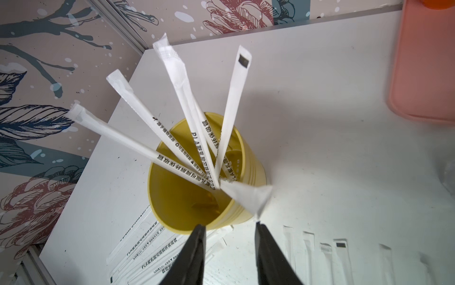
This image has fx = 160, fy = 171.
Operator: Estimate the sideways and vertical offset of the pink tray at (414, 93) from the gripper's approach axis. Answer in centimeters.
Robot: 27.9 right and 4.0 up
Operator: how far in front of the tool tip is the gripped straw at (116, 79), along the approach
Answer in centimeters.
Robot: 10.2
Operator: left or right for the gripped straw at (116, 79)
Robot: left
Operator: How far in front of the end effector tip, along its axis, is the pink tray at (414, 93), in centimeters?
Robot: 18.3
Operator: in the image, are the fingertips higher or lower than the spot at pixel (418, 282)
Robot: higher
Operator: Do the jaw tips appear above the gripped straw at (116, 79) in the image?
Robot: no
